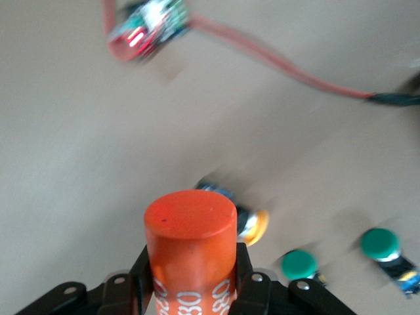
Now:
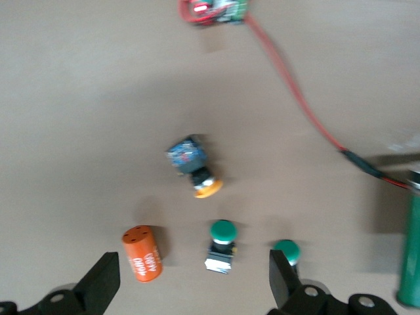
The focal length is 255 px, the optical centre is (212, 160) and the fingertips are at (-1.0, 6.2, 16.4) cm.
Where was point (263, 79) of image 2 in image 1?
[246, 74]
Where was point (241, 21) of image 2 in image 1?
[188, 26]
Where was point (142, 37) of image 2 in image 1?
[89, 104]
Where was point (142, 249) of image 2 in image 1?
out of view
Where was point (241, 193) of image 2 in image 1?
[290, 210]
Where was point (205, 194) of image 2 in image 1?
[258, 235]
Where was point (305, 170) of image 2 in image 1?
[345, 142]
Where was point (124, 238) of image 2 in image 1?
out of view
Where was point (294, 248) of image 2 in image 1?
[386, 233]
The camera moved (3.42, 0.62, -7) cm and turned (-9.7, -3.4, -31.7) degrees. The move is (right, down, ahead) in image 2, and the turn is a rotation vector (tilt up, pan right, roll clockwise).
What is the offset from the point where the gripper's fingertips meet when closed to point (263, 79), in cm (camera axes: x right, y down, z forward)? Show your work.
Same point in image 1: (246, 74)
Lens distortion: small
Without the rotation = (246, 74) rotated by (9.7, 3.4, 31.7) degrees = (320, 62)
Shift in x = 320 − 263 = 57 px
Pixels from centre = 320 − 212 = 108 px
Depth = (focal length × move right − pixels from centre × move ahead) ÷ shift = (255 × 3.42 − 108 × (-7)) ÷ 57 = (872.1 − (-756)) ÷ 57 = 1628.1 ÷ 57 = 28.6 cm
Right of the camera = (x − centre x) × depth ÷ focal length = (263 − 212) × 28.6 ÷ 255 = 5.7 cm
Down from the camera = (y − centre y) × depth ÷ focal length = (79 − 160) × 28.6 ÷ 255 = -9.1 cm
From the fingertips = (right, down, depth) − fingertips = (5.7, -9.1, 28.6) − (-1.0, 6.2, 16.4) = (6.7, -15.3, 12.2) cm
Is that point where the fingertips would close? no
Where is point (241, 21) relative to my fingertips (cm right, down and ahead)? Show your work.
Same point in image 1: (188, 26)
Lens distortion: small
Without the rotation = (188, 26) rotated by (9.7, 3.4, 31.7) degrees = (296, -21)
Shift in x = 296 − 241 = 55 px
Pixels from centre = 296 − 212 = 84 px
Depth = (focal length × move right − pixels from centre × move ahead) ÷ shift = (255 × 3.42 − 84 × (-7)) ÷ 55 = (872.1 − (-588)) ÷ 55 = 1460.1 ÷ 55 = 26.5 cm
Right of the camera ≈ 3.1 cm
Down from the camera ≈ -14.6 cm
From the fingertips = (right, down, depth) − fingertips = (3.1, -14.6, 26.5) − (-1.0, 6.2, 16.4) = (4.1, -20.8, 10.1) cm
Is that point where the fingertips would close? no
